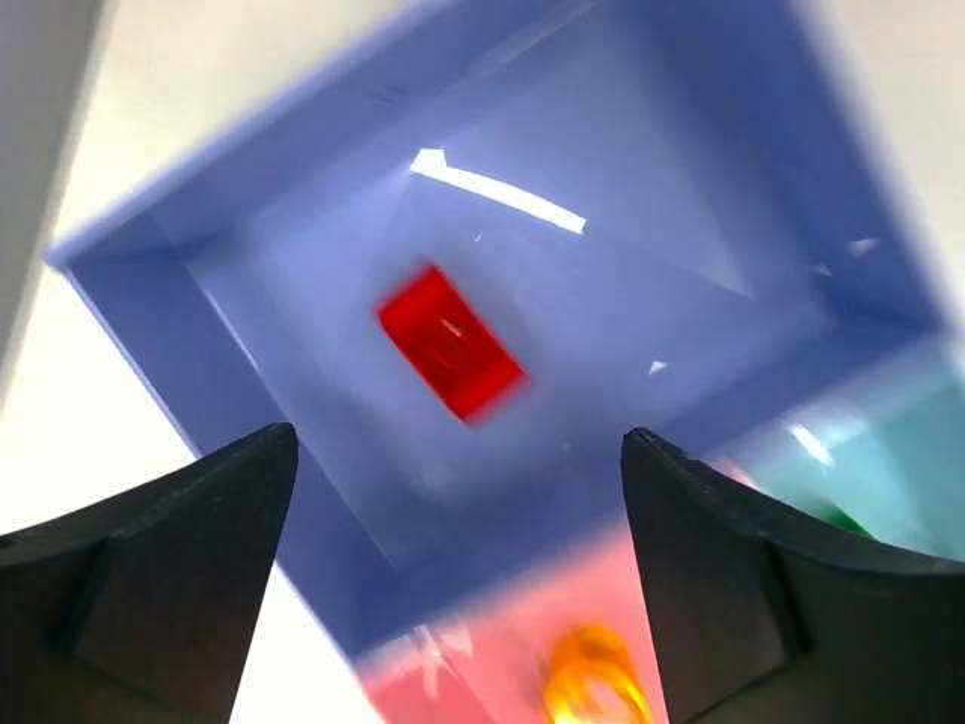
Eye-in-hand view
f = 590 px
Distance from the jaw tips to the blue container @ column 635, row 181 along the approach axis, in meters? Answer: roughly 0.123 meters
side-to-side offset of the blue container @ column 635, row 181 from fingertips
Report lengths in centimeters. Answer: right by 6.7 centimeters
